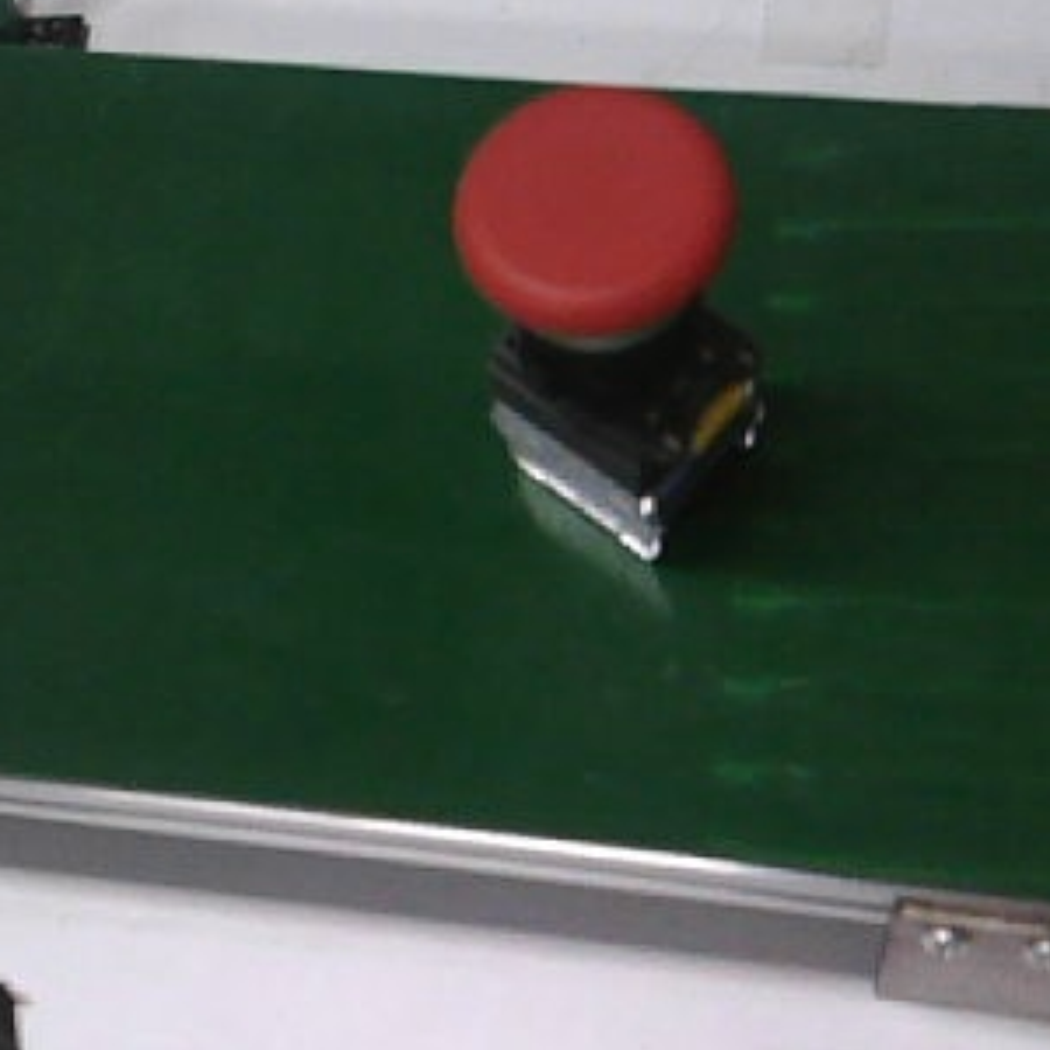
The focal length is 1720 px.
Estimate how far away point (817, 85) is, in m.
0.410
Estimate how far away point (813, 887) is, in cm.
27.4
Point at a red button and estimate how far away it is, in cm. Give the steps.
Position in the image: (596, 208)
Opposite edges: (456, 213), (736, 213)
Size in pixels = 736 − 456 = 280 px
Physical size ≈ 3.8 cm
Distance from the camera = focal length × physical size / size in pixels = 1720 × 3.8 / 280 = 23.3 cm
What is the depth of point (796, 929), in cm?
33.7
